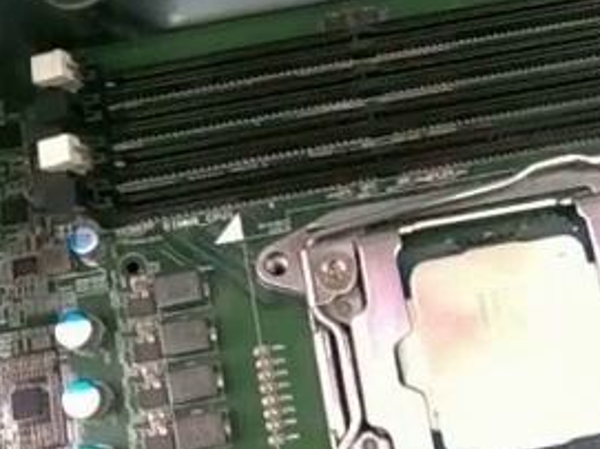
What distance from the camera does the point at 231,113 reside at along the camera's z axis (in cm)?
20.5

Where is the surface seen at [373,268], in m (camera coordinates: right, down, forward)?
(0.016, 0.010, 0.190)

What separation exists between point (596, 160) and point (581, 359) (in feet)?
0.150

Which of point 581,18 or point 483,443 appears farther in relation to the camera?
point 581,18

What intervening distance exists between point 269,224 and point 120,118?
0.042 m

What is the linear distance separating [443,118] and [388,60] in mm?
19

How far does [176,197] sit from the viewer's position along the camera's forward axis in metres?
0.201

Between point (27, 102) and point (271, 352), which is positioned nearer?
point (271, 352)

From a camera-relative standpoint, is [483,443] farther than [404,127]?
No

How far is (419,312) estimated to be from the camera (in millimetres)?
186

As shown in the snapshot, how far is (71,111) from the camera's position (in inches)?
7.64

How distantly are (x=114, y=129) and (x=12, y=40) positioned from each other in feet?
0.110

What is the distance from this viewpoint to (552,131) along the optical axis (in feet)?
0.657

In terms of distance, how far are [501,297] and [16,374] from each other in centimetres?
10.7

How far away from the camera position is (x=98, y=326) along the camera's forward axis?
7.61 inches

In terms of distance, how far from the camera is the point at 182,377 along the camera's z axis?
0.186 metres

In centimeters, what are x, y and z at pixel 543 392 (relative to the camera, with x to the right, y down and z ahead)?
(5.0, 3.5, 17.9)

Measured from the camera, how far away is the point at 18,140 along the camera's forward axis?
21.1 cm

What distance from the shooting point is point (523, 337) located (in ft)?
0.597

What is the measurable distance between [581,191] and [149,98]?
10.2 centimetres

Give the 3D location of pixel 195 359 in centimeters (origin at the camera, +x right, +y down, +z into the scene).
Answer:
(-2.2, 2.9, 19.2)
